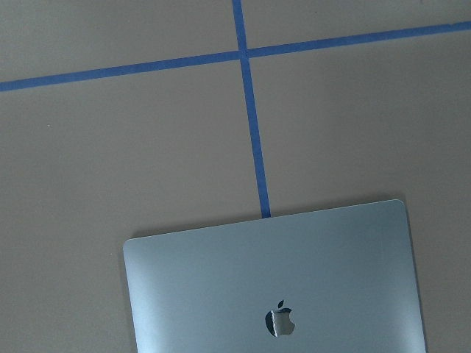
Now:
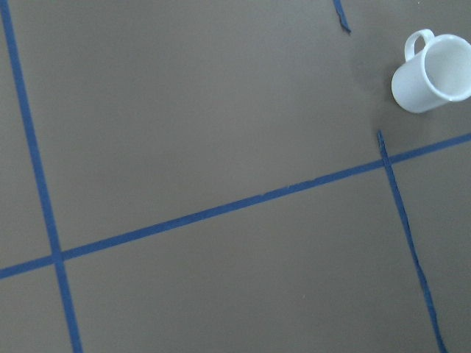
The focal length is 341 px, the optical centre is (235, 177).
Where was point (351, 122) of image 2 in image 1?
out of view
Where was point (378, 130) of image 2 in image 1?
out of view
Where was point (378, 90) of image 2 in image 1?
out of view
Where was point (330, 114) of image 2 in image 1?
out of view
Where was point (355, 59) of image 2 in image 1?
out of view
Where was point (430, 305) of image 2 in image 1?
out of view
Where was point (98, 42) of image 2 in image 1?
out of view
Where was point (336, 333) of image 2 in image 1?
out of view
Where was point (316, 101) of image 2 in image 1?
out of view
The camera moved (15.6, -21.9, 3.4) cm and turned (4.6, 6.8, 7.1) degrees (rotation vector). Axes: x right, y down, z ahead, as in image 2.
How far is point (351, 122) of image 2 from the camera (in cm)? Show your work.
Same point in image 1: out of view, so can't triangulate
Depth by eye ≈ 41.8 cm
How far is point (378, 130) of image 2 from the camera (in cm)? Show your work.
Same point in image 1: out of view, so can't triangulate
Depth by eye ≈ 42.2 cm
